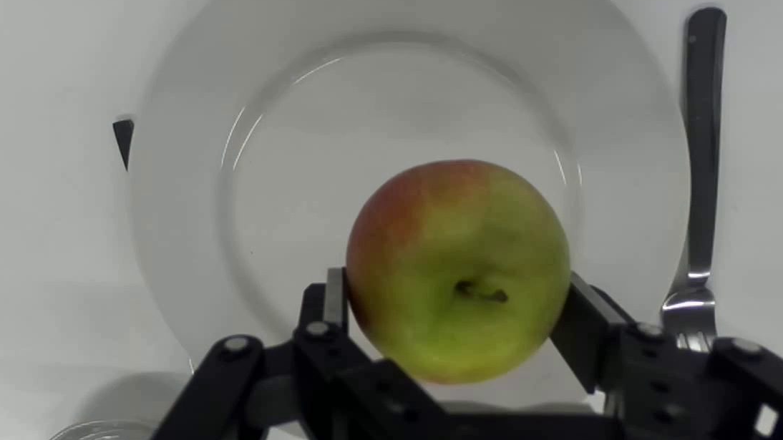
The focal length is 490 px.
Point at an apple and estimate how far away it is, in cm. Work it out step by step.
Pixel: (458, 265)
Opposite edges: (448, 161), (470, 382)
Apparent span = sqrt((470 - 448)**2 + (382 - 161)**2) = 222 px
Real span ~ 6.5 cm
Distance from the camera = focal length * real span / apparent span = 490 * 6.5 / 222 = 14.3 cm
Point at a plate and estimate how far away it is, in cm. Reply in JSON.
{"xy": [184, 192], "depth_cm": 24.6}
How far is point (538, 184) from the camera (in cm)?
23.9
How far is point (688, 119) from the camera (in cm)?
22.7
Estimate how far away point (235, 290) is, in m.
0.262
